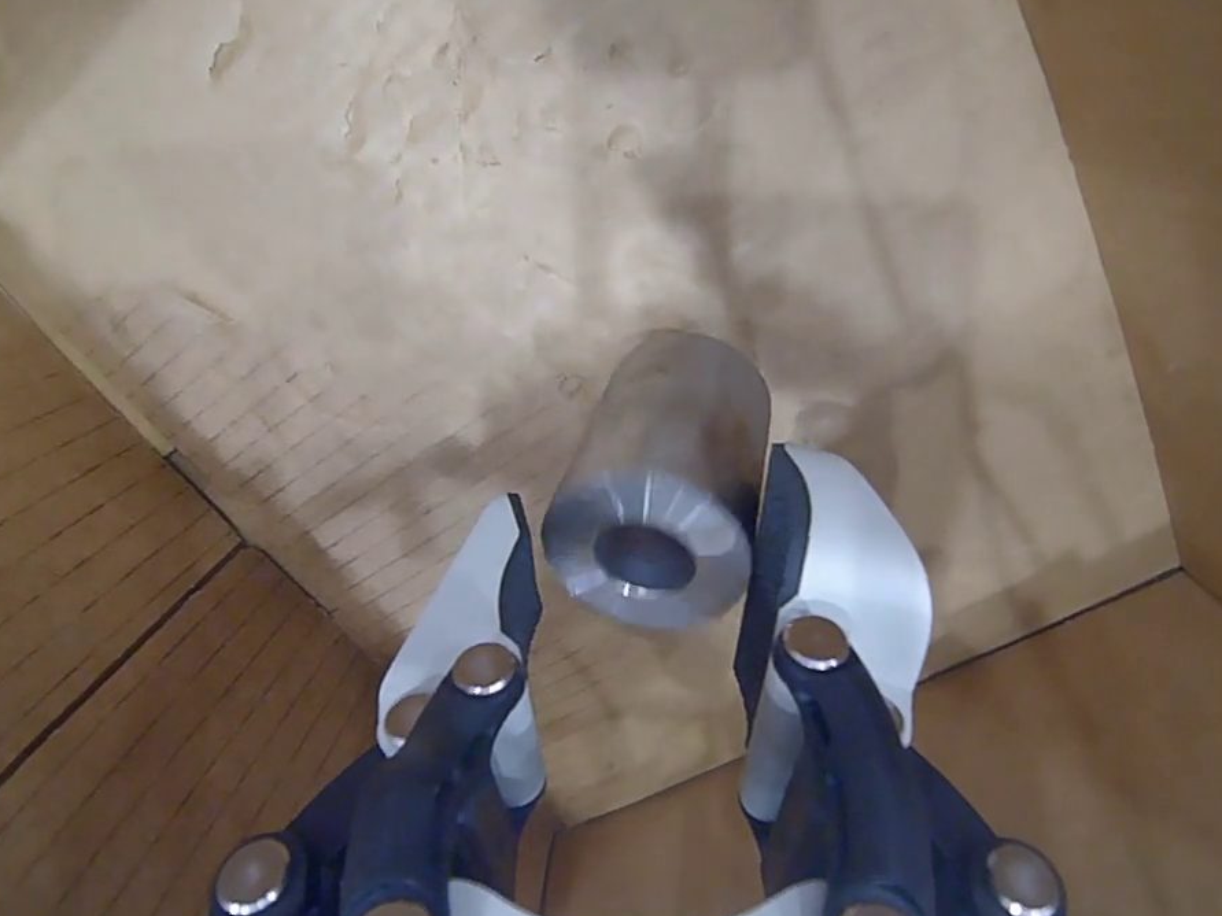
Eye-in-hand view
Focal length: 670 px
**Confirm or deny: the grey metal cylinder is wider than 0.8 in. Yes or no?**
Yes

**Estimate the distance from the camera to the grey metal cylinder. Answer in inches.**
Maybe 4.4 in.

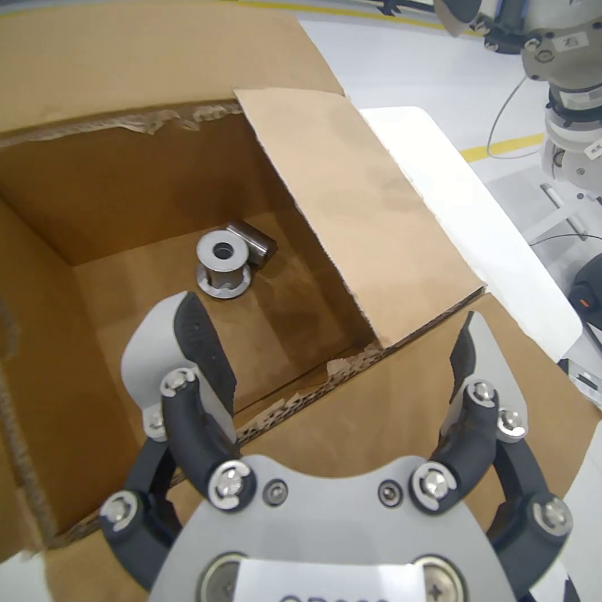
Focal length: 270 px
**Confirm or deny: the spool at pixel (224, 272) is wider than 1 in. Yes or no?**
Yes

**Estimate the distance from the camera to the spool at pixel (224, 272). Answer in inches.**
Maybe 10.3 in.

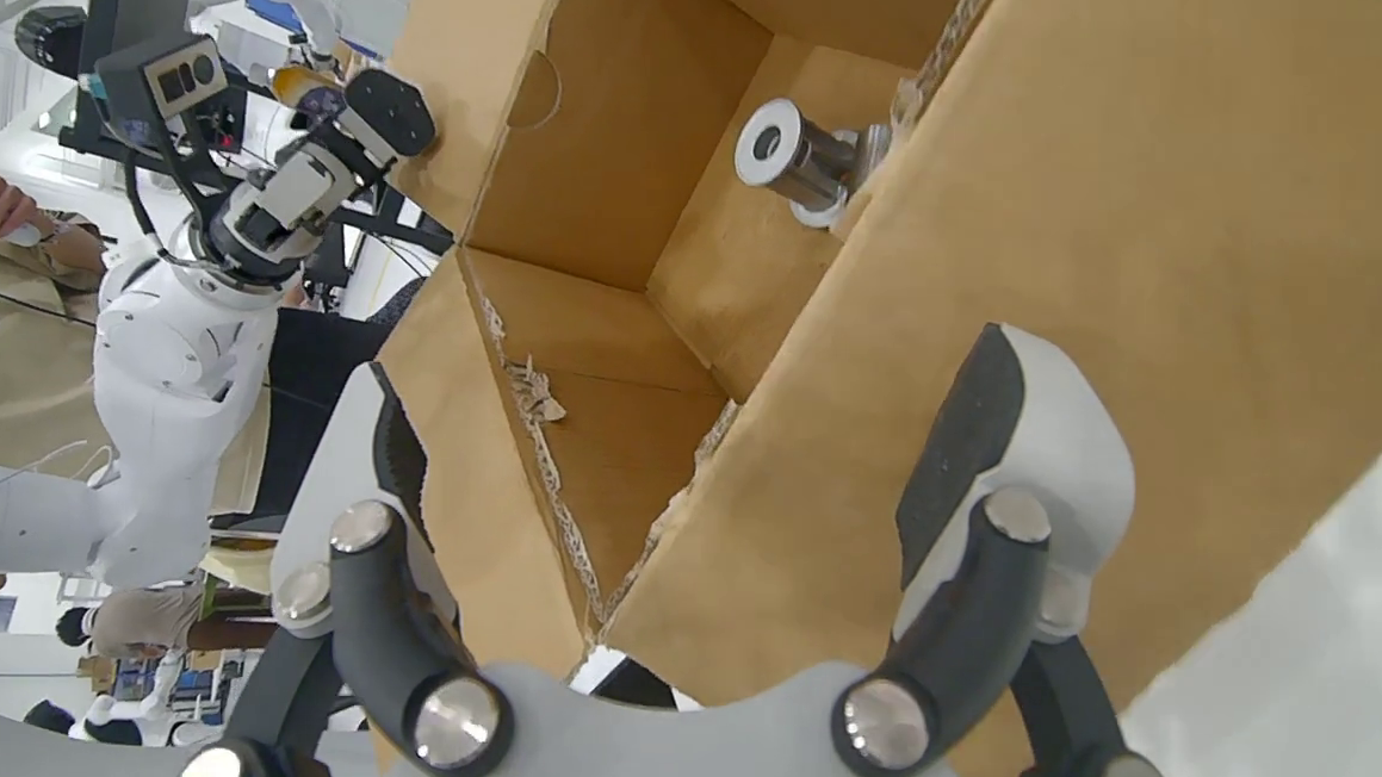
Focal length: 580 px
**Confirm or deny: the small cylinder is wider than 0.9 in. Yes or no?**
Yes

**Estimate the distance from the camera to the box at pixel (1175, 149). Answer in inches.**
Maybe 4.3 in.

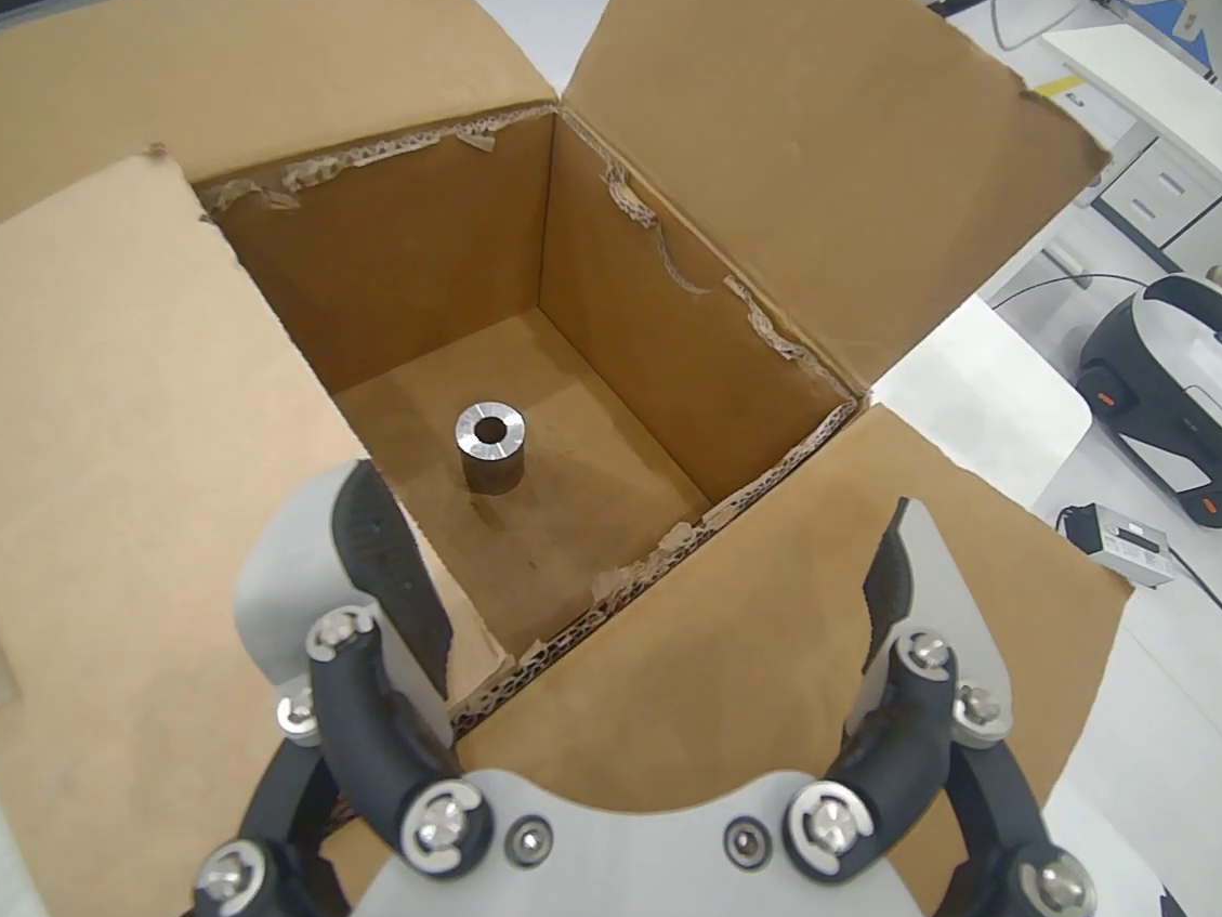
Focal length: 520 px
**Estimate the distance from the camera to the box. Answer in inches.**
Maybe 8.9 in.

